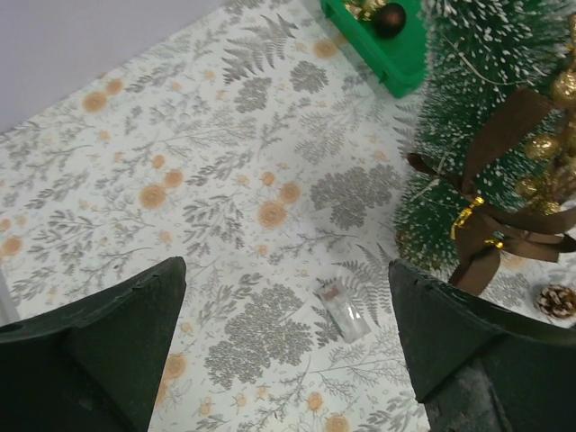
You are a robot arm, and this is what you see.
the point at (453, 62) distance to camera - 18.4 centimeters
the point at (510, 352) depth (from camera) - 6.6 centimeters
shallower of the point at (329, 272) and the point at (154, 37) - the point at (329, 272)
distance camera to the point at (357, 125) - 52.7 centimeters
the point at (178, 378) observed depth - 45.5 centimeters
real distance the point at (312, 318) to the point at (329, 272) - 6.5 centimeters
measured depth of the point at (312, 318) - 46.2 centimeters
